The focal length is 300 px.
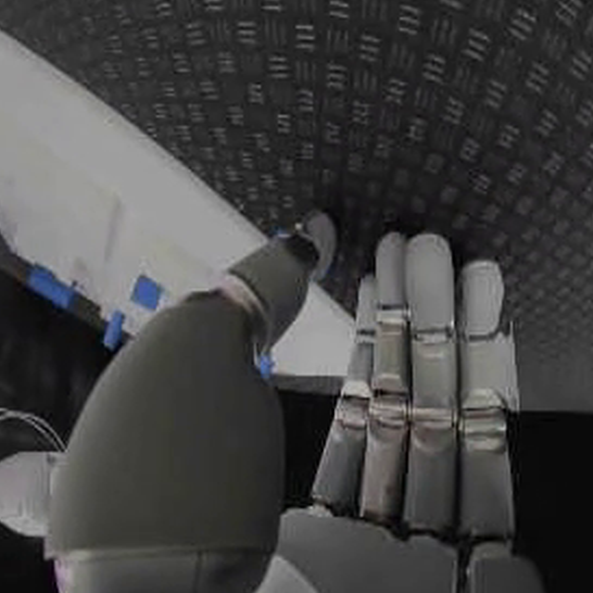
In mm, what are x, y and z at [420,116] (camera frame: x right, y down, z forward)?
(37, -44, 79)

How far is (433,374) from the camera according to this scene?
0.288 feet

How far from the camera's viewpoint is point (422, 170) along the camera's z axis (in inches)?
3.67

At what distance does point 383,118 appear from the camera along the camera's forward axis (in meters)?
0.08

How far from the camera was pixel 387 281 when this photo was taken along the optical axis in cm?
11.2

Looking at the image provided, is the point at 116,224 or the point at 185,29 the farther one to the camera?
the point at 116,224

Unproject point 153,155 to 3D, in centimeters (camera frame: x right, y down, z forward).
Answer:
(-6.4, -5.3, 12.0)

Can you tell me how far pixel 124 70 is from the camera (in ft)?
0.29

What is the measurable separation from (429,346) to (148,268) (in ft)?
0.60

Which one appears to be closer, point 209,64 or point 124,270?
point 209,64

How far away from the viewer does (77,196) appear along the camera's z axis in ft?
0.49

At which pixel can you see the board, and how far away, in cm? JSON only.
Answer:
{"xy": [57, 172], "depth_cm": 13.8}

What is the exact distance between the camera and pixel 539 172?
0.241 feet

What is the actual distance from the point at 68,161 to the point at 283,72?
0.13 meters

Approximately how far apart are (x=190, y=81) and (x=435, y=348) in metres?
0.11

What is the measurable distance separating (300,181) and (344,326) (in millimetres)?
102

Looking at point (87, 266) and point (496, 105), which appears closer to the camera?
point (496, 105)

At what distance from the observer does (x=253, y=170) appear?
0.12 meters
